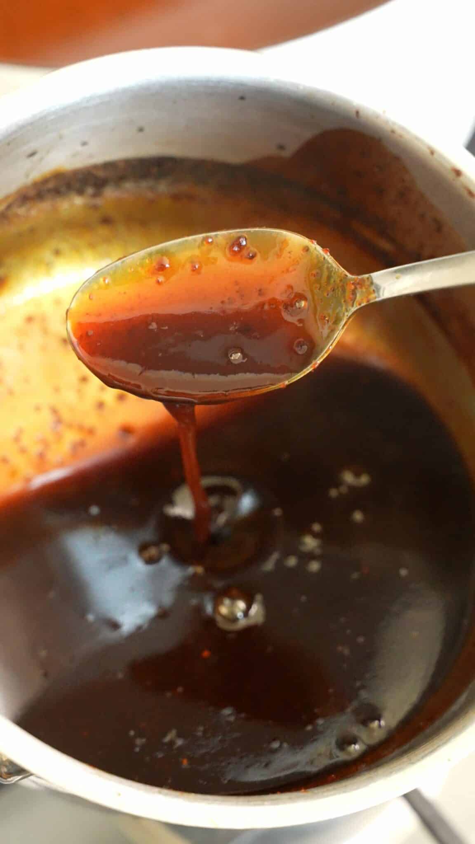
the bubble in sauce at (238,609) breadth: 1.2 cm
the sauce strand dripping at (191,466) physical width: 0.3 cm
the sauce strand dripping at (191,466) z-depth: 29.9 cm
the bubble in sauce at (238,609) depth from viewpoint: 29.9 cm
